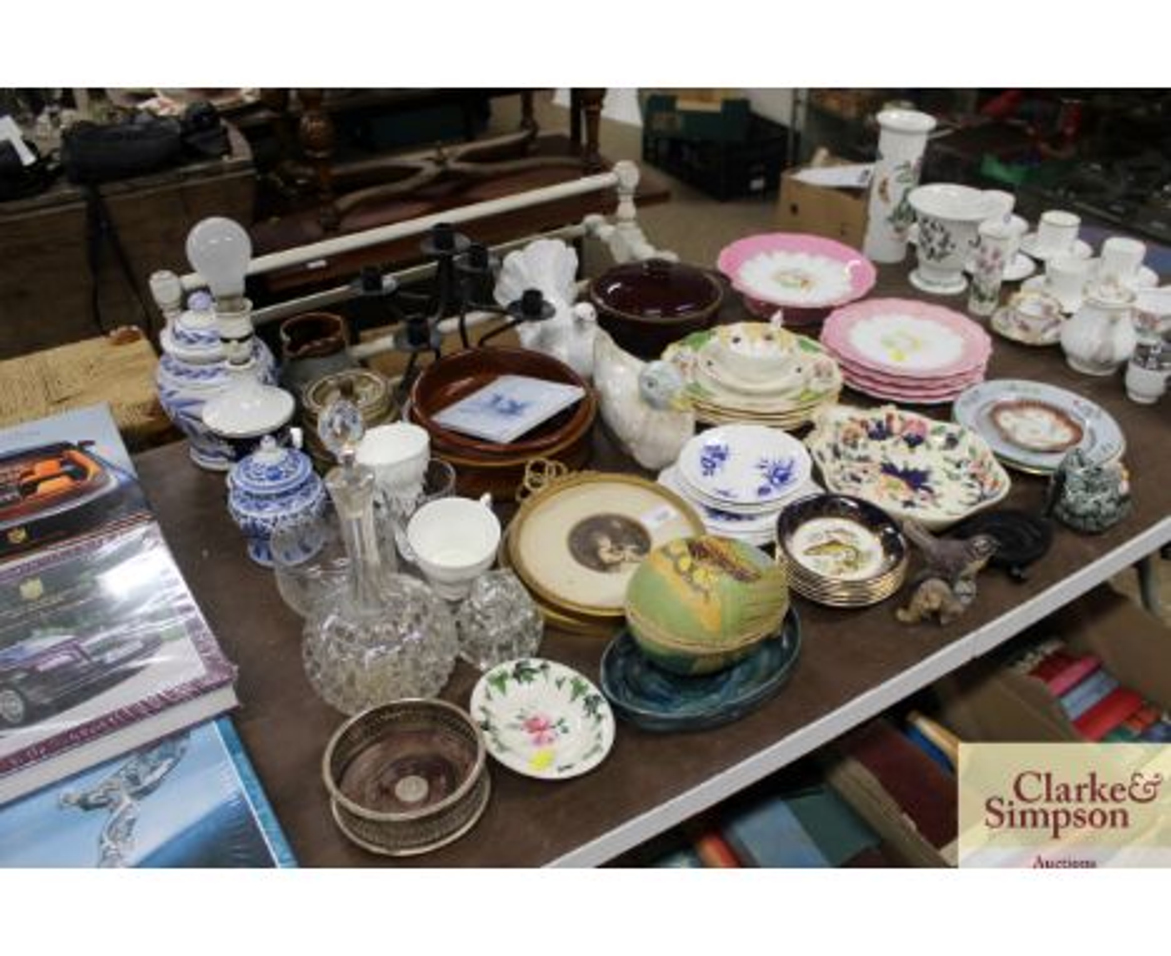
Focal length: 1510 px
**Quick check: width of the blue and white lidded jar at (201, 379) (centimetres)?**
Around 14 centimetres, I'd say.

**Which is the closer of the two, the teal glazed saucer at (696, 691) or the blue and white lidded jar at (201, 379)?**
That would be the teal glazed saucer.

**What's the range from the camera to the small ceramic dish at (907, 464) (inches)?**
Close to 72 inches.

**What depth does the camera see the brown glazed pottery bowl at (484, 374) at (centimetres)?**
189 centimetres, roughly.

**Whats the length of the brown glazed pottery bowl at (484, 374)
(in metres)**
Roughly 0.23 metres.

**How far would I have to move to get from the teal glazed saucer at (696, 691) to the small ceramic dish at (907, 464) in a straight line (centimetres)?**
Looks like 46 centimetres.

